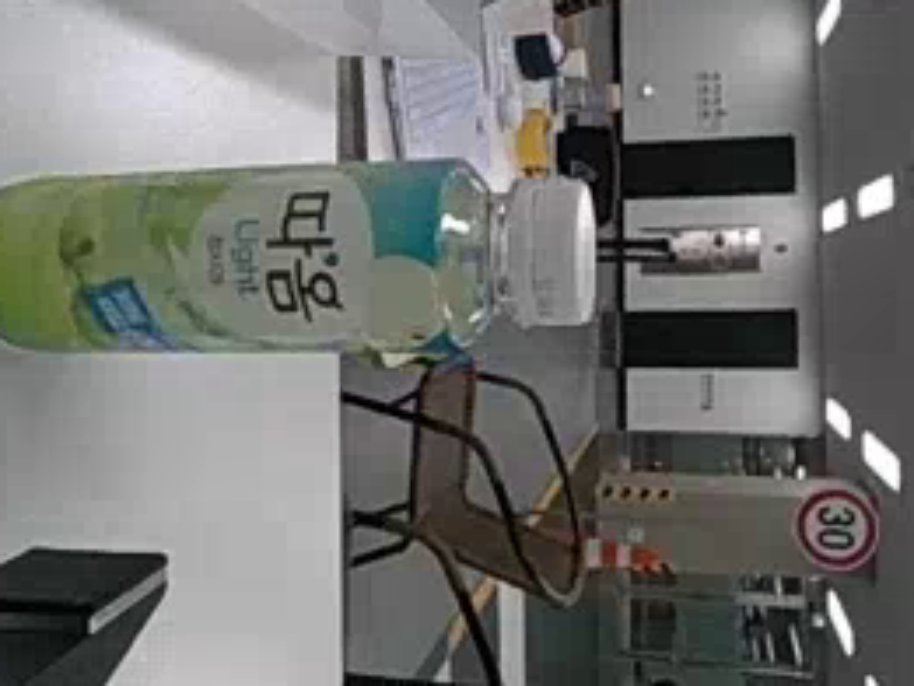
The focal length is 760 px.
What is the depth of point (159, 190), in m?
0.215
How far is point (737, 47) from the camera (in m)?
8.180
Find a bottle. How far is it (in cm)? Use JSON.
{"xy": [257, 260], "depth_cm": 20.1}
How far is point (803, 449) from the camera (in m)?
8.326
